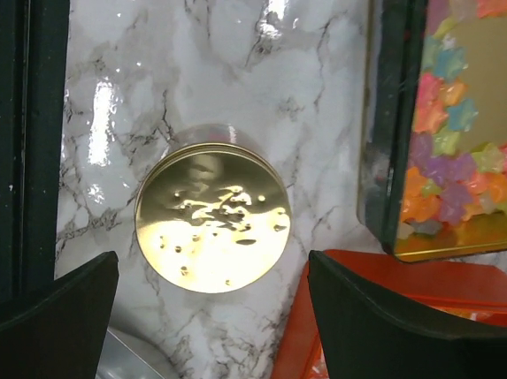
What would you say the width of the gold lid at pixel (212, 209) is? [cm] 8.0 cm
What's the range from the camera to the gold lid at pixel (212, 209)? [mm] 181 mm
